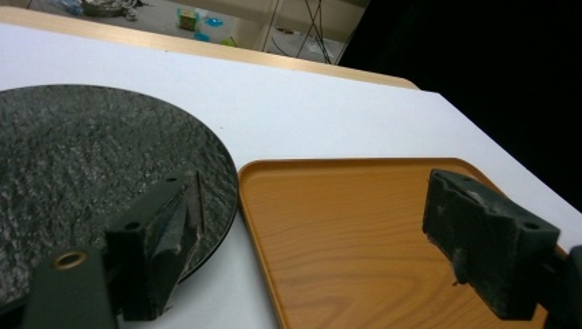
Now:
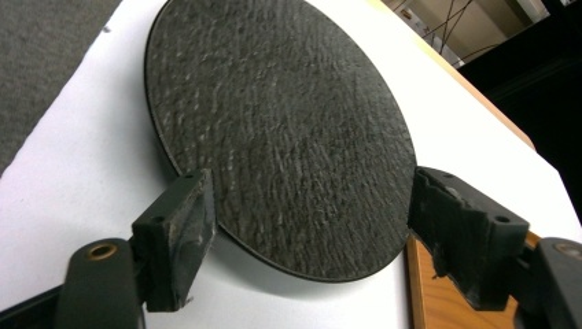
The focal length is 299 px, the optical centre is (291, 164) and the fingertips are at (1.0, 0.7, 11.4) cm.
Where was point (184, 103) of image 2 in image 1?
out of view
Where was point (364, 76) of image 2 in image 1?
[160, 114]
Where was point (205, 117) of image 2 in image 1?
out of view
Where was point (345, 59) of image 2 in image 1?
[134, 111]
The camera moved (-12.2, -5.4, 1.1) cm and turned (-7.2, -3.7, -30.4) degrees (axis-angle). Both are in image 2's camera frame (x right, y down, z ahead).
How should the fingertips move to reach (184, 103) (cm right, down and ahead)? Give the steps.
Same point in image 1: out of view, so can't triangulate
Estimated depth ≈ 15.7 cm
Right of the camera = (x − centre x) × depth / focal length = (184 − 291) × 15.7 / 299 = -5.6 cm
Down from the camera = (y − centre y) × depth / focal length = (103 − 164) × 15.7 / 299 = -3.2 cm
Offset = (right, down, depth) − fingertips = (-5.6, -3.2, 15.7) − (1.0, 0.7, 11.4) = (-6.6, -3.9, 4.3) cm
Between the fingers? no
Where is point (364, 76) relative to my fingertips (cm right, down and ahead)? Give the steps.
Same point in image 1: (160, 114)
Lens distortion: small
Corrected for the turn = (160, 114) rotated by (7.2, 3.7, 30.4) degrees = (230, 21)
Disparity in x = 230 − 364 = -134 px
Pixels from centre = 230 − 291 = -61 px
Depth = (focal length × move right − pixels from centre × move ahead) / disparity = (299 × (-12.2) − (-61) × 1.1) / (-134) = (-3647.8 − (-67.1)) / (-134) = -3580.7 / (-134) = 26.7 cm
Right of the camera ≈ 6.6 cm
Down from the camera ≈ -8.0 cm
Offset = (right, down, depth) − fingertips = (6.6, -8.0, 26.7) − (1.0, 0.7, 11.4) = (5.6, -8.7, 15.3) cm
Between the fingers? no
